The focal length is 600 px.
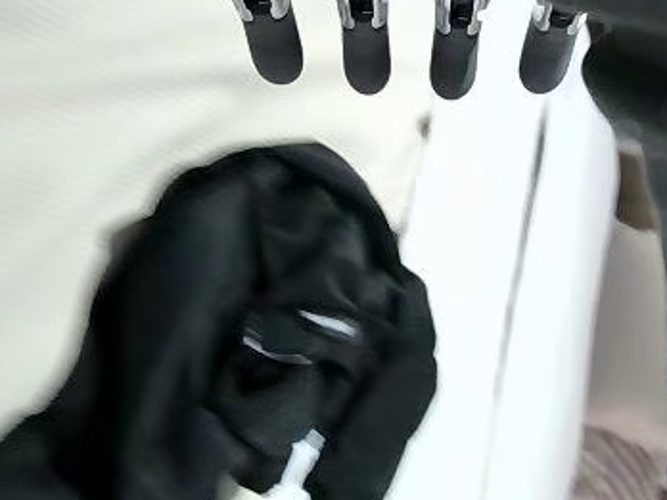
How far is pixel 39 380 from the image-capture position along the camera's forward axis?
264 millimetres

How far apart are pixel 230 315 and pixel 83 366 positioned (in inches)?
2.55

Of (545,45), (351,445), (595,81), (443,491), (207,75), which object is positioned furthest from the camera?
(443,491)

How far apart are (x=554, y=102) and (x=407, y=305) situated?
1.778 ft

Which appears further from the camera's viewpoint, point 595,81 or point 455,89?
point 455,89

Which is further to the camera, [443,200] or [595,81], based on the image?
[443,200]

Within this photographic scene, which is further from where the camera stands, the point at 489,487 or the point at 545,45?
the point at 489,487

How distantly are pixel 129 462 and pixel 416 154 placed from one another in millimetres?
329

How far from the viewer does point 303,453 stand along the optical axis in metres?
0.434

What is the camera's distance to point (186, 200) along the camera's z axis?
27.8 centimetres

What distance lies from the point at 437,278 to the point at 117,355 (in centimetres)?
37.2

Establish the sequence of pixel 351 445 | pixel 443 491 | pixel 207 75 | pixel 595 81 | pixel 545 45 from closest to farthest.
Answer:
pixel 595 81 → pixel 545 45 → pixel 207 75 → pixel 351 445 → pixel 443 491

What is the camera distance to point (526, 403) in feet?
2.912

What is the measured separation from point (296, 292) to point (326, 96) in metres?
0.135

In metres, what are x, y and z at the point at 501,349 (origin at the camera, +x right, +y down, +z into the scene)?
(0.235, 0.139, 0.821)

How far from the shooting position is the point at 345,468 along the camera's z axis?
45.1 centimetres

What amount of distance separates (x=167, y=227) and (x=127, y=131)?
47 millimetres

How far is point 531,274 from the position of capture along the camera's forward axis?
850 millimetres

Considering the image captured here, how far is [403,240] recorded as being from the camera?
50.5cm

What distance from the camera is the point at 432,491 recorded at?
0.695 m

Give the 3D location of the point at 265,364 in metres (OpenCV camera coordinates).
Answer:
(-0.034, 0.058, 0.311)

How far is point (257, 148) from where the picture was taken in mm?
307

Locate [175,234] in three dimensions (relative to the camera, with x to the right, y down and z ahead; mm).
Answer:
(-70, -8, 273)
